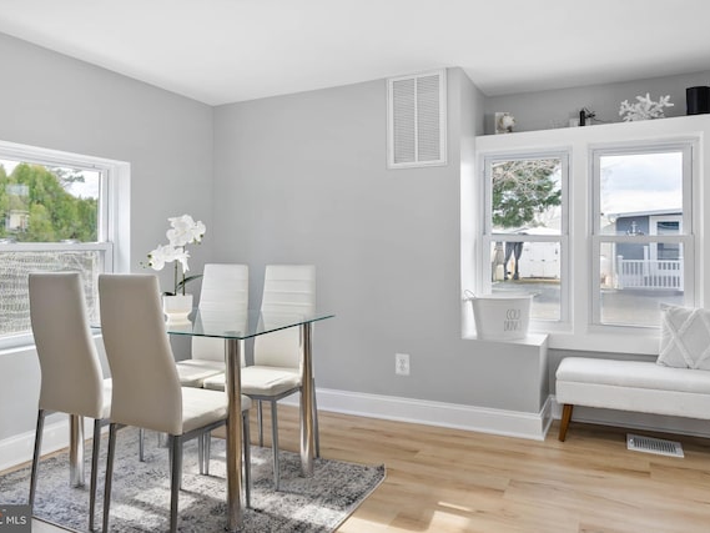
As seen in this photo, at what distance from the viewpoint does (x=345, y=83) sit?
3994 mm

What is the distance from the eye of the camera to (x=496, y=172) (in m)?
4.15

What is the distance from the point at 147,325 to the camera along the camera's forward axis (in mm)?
2125

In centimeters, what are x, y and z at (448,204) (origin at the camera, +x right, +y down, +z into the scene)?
(64, -42, 373)

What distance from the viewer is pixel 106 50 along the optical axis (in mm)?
3272

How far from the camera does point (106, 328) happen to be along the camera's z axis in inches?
87.9

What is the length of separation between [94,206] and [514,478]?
124 inches

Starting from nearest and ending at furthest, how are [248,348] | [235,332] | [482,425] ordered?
[235,332], [482,425], [248,348]

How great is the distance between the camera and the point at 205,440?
2.87 meters

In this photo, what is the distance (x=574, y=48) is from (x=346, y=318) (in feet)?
7.64

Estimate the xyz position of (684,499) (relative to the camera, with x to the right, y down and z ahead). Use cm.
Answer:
(157, 111, 264)

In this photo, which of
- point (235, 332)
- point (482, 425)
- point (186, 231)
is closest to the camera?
point (235, 332)

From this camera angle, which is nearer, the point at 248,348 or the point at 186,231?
the point at 186,231

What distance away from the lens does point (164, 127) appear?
406 centimetres

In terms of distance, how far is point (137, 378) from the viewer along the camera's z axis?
220cm

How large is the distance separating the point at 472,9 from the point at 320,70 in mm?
1236

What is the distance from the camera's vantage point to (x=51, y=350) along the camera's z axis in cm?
246

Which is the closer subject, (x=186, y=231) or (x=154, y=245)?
(x=186, y=231)

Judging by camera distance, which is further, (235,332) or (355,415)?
(355,415)

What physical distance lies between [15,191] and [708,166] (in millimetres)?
4255

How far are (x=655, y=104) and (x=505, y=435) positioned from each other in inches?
95.5

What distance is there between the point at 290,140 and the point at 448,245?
151cm

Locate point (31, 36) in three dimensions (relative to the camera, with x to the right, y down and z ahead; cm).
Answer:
(-182, -129, 303)
